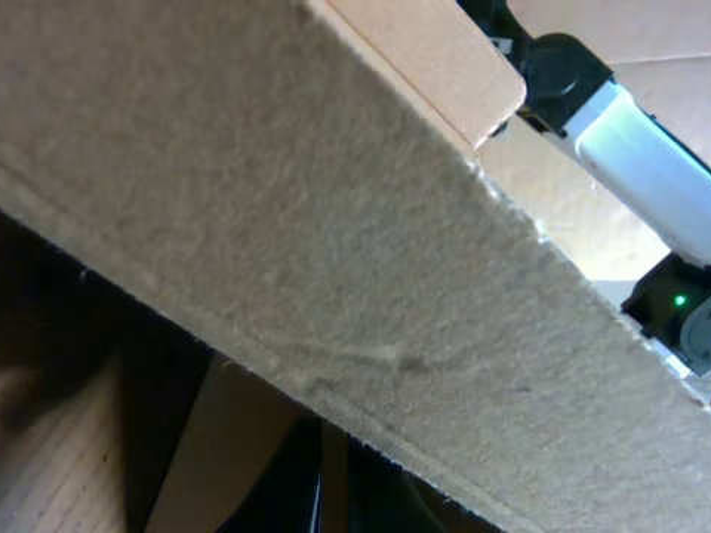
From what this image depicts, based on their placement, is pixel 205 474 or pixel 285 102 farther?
pixel 205 474

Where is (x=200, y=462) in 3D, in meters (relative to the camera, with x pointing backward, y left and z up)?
(-0.126, 0.042, -0.053)

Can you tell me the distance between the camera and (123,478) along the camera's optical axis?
0.347ft

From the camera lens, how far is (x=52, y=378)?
0.277ft

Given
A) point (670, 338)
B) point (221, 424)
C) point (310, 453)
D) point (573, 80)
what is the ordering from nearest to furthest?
1. point (310, 453)
2. point (221, 424)
3. point (573, 80)
4. point (670, 338)

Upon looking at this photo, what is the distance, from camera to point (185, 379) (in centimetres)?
13.7

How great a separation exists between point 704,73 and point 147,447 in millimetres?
999

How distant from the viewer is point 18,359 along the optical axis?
0.252 ft

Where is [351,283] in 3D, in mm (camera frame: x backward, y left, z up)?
(-49, 0, -2)

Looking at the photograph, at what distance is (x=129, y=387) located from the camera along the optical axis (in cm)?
10.9

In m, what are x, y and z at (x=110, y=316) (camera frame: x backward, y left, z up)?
(-0.103, 0.054, -0.011)

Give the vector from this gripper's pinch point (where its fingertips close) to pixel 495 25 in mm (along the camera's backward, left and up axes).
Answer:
(-229, -99, 194)

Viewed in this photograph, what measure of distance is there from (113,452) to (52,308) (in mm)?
37

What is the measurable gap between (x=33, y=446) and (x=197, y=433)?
53 millimetres

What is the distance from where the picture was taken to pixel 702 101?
0.830 meters

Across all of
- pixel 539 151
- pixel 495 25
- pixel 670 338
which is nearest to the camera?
pixel 495 25

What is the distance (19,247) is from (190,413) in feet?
0.245

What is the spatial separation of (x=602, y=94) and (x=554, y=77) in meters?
0.039

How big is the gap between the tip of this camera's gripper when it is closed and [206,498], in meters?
0.050

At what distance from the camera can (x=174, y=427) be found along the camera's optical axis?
13.0 centimetres

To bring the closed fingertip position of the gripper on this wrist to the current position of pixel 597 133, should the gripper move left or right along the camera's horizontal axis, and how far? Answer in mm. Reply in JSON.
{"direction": "right", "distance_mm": 190}

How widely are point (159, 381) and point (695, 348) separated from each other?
0.436 metres

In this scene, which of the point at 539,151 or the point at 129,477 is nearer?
the point at 129,477

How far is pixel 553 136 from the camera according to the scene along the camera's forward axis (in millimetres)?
387

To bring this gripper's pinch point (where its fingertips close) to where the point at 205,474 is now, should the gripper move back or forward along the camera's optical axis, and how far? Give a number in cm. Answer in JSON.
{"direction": "forward", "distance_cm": 3.0}

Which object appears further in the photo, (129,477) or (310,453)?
(129,477)

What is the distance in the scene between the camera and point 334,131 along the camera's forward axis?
0.042m
